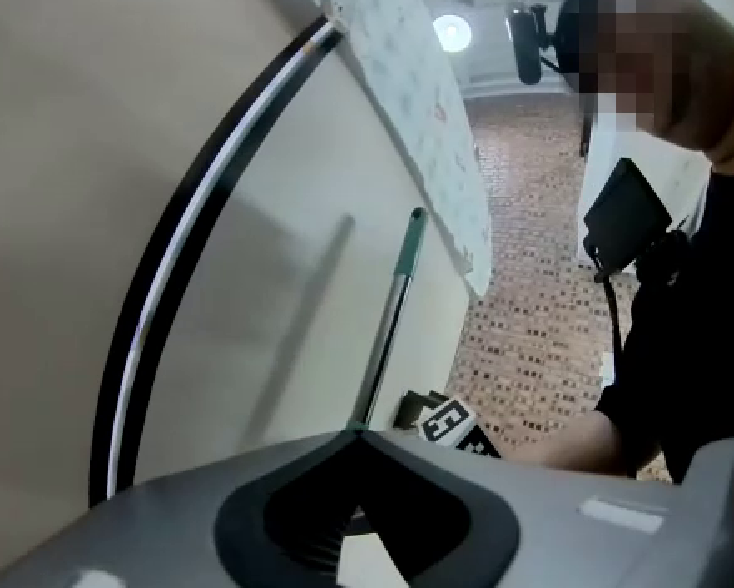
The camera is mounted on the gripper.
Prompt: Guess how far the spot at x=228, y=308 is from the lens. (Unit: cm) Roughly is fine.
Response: Somewhere near 20 centimeters.

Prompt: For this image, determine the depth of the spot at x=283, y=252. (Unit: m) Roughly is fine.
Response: 0.24 meters or so.

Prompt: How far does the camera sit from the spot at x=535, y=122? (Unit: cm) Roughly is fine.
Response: Looks like 271 centimeters.

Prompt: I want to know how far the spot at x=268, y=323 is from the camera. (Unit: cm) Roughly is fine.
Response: 23 centimeters.

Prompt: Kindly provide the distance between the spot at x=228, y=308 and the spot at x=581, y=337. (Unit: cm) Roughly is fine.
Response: It's about 257 centimeters.

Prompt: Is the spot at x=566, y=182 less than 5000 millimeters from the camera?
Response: Yes.

